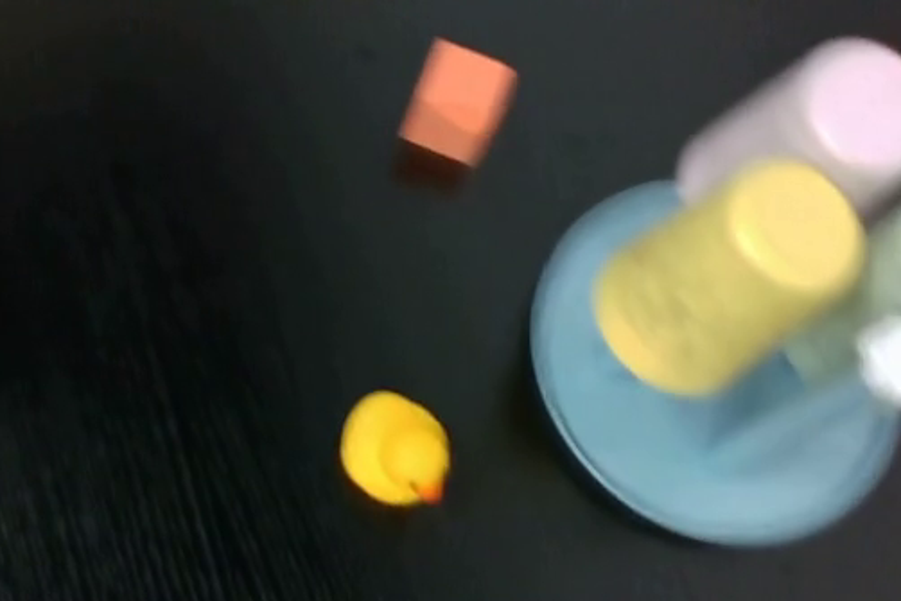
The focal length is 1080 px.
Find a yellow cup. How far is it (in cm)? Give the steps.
Location: (709, 291)
Edges: (620, 359), (841, 193)
Apparent span = √((841 − 620)² + (359 − 193)²) = 276 px
True span ≈ 11.2 cm
Depth = focal length × true span ÷ apparent span = 1080 × 11.2 ÷ 276 = 43.8 cm
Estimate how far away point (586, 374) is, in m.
0.562
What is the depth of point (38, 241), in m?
0.541
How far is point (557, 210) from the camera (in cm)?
59.4
